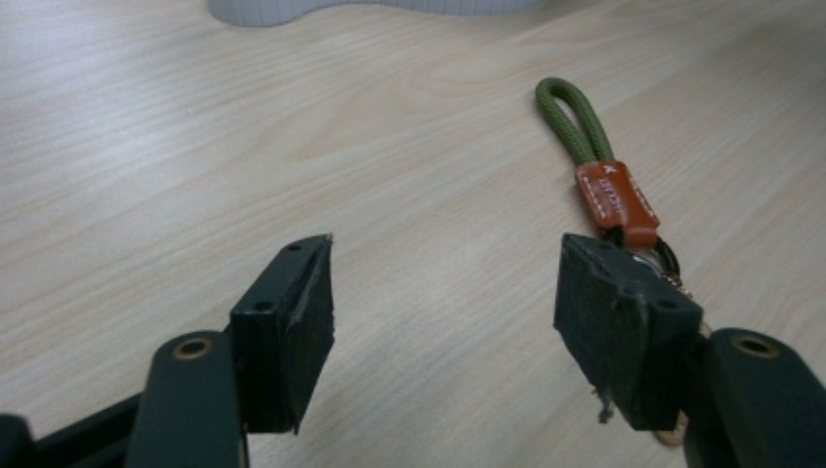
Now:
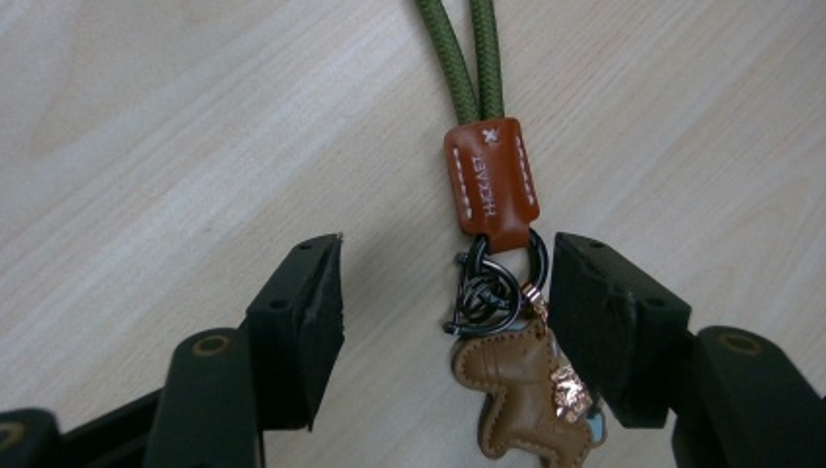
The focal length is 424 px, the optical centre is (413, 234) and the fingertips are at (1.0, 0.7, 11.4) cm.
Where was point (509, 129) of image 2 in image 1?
[622, 168]
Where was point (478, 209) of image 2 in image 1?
[609, 209]
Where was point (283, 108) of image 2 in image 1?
[457, 155]
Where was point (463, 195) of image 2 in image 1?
[595, 205]
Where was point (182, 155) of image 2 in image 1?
[387, 169]
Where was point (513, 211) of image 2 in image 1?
[638, 219]
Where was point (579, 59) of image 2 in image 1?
[662, 154]
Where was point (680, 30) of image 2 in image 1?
[734, 146]
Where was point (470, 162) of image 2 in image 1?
[598, 182]
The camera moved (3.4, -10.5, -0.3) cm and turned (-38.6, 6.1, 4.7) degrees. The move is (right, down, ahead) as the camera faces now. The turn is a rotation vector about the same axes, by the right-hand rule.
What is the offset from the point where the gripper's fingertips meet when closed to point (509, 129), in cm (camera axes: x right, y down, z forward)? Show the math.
Same point in image 1: (622, 168)
Lens distortion: small
With the camera's turn undone = (622, 168) rotated by (38.6, -6.1, -4.7) degrees = (625, -237)
Shift in y = -237 − 129 = -366 px
Pixels from centre = -237 − 234 = -471 px
Depth = (focal length × move down − pixels from centre × move ahead) ÷ shift = (424 × (-10.5) − (-471) × (-0.3)) ÷ (-366) = (-4452 − 141.3) ÷ (-366) = -4593.3 ÷ (-366) = 12.6 cm
Right of the camera = (x − centre x) × depth ÷ focal length = (509 − 413) × 12.6 ÷ 424 = 2.9 cm
Down from the camera = (y − centre y) × depth ÷ focal length = (129 − 234) × 12.6 ÷ 424 = -3.1 cm
Offset = (right, down, depth) − fingertips = (2.9, -3.1, 12.6) − (1.0, 0.7, 11.4) = (1.9, -3.8, 1.2) cm
Is that point where the fingertips would close? no
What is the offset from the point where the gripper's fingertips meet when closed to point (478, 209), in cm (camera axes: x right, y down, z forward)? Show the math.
Same point in image 1: (609, 209)
Lens distortion: small
With the camera's turn undone = (609, 209) rotated by (38.6, -6.1, -4.7) degrees = (595, -158)
Shift in y = -158 − 209 = -367 px
Pixels from centre = -158 − 234 = -392 px
Depth = (focal length × move down − pixels from centre × move ahead) ÷ shift = (424 × (-10.5) − (-392) × (-0.3)) ÷ (-367) = (-4452 − 117.6) ÷ (-367) = -4569.6 ÷ (-367) = 12.5 cm
Right of the camera = (x − centre x) × depth ÷ focal length = (478 − 413) × 12.5 ÷ 424 = 1.9 cm
Down from the camera = (y − centre y) × depth ÷ focal length = (209 − 234) × 12.5 ÷ 424 = -0.7 cm
Offset = (right, down, depth) − fingertips = (1.9, -0.7, 12.5) − (1.0, 0.7, 11.4) = (0.9, -1.4, 1.1) cm
Is that point where the fingertips would close? no
